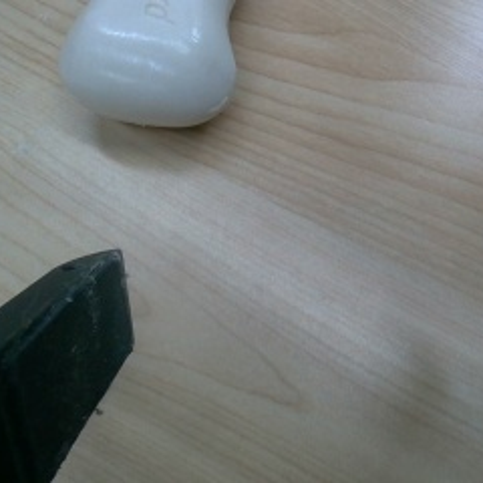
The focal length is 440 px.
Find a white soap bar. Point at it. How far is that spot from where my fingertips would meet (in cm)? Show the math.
Where the fingertips would meet: pixel (341, 266), depth ≈ 11.2 cm
White soap bar: pixel (145, 63), depth ≈ 12.0 cm
Ahead = object depth − fingertip depth = 12.0 − 11.2 = 0.8 cm
Right of the fingertips ≈ -5.3 cm
Down from the fingertips ≈ -5.5 cm
Total distance = √(ahead² + right² + down²) = √(0.8² + (-5.3)² + (-5.5)²) = 7.7 cm
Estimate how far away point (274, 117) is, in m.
0.15
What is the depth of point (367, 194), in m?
0.14
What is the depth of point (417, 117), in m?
0.16
